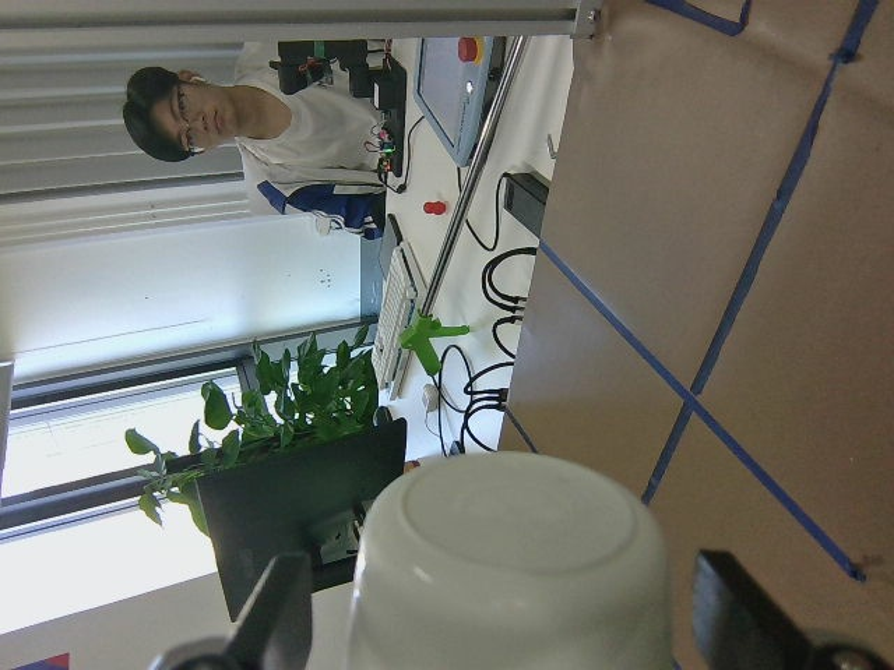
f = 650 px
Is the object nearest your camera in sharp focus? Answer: No, the nearest object looks blurry.
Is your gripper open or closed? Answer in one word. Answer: Open
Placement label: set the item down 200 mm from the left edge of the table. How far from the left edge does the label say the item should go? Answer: 200 mm
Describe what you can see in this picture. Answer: A white, cup-like object sits between dark gripper fingers above a brown surface marked with blue tape, with a person in glasses, a leafy plant, a monitor and cables on a white desk in the background, all appearing turned sideways.
